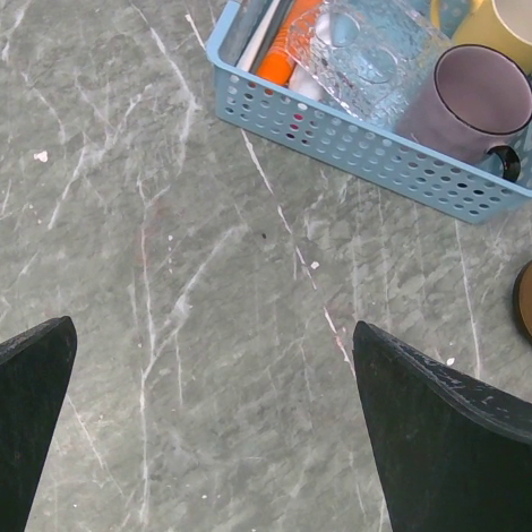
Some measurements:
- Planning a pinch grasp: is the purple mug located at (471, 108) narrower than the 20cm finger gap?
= yes
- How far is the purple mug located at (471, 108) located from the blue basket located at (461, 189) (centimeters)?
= 6.7
